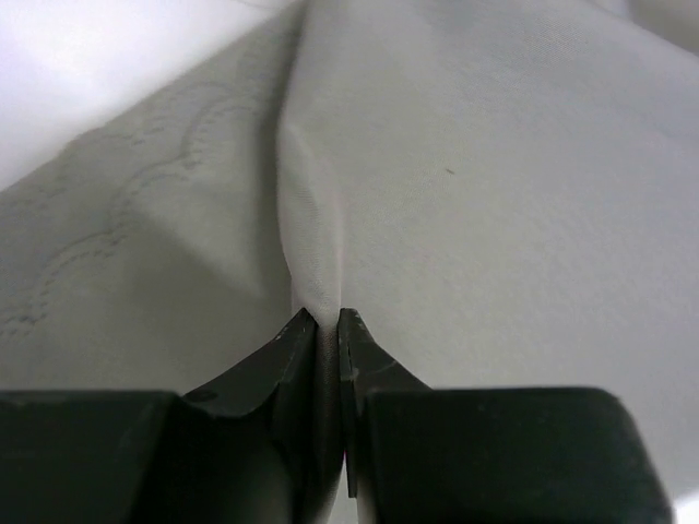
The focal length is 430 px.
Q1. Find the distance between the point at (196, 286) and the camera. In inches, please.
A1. around 6.1 inches

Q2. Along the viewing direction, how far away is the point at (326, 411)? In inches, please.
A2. around 4.0 inches

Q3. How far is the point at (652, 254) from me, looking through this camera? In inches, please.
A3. around 8.1 inches

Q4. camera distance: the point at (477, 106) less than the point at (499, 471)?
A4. no

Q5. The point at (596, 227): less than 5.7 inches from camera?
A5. no

